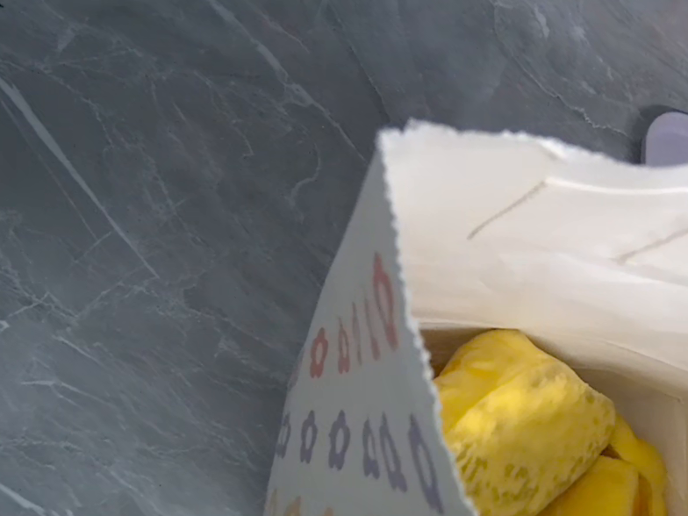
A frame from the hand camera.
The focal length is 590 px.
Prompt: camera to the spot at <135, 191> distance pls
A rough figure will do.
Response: 14in

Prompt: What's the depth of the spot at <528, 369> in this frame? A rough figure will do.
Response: 9in

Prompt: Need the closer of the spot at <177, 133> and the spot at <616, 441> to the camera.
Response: the spot at <616, 441>

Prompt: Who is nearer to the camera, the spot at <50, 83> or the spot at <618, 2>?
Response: the spot at <50, 83>

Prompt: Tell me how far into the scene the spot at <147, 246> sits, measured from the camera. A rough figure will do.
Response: 14in

